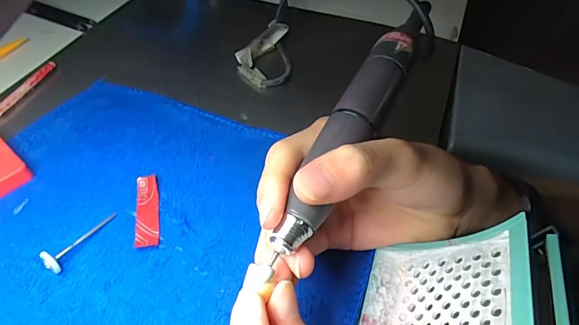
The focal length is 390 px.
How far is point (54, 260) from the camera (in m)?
0.230
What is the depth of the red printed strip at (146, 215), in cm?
25.5
